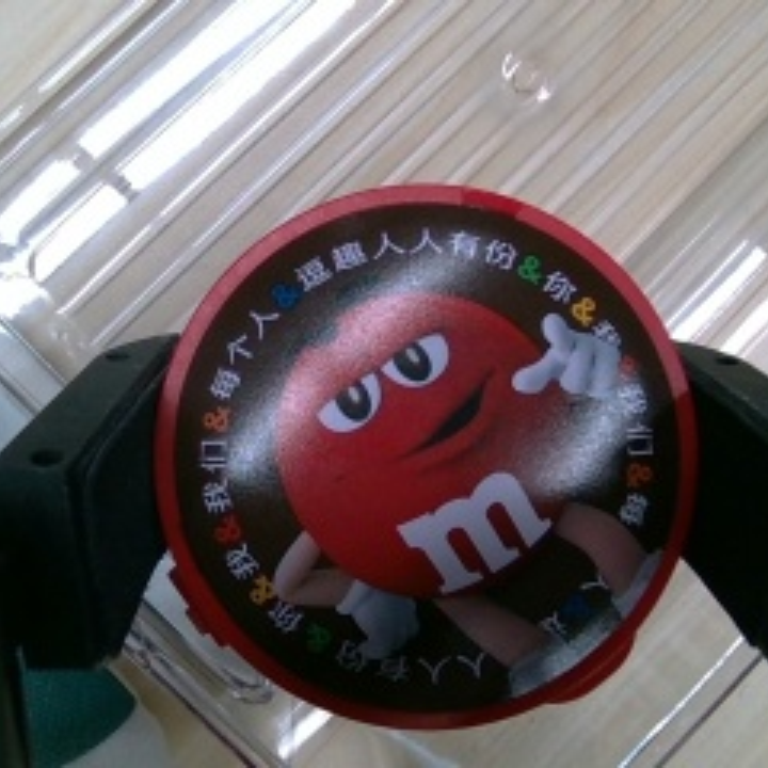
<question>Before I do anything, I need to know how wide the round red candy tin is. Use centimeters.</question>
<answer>Approx. 6.1 centimetres</answer>
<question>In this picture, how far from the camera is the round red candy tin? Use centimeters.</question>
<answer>Approx. 7.6 centimetres</answer>
